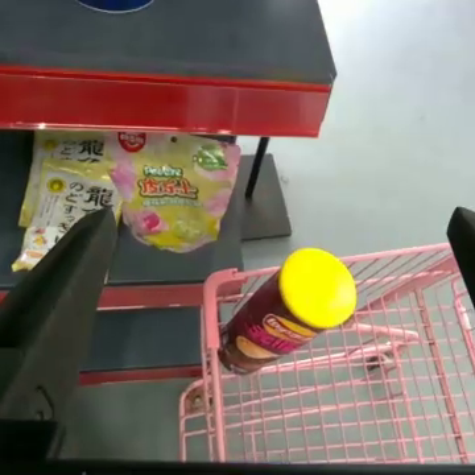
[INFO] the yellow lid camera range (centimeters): 33.3
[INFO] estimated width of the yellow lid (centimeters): 6.3
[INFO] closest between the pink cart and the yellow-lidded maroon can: yellow-lidded maroon can
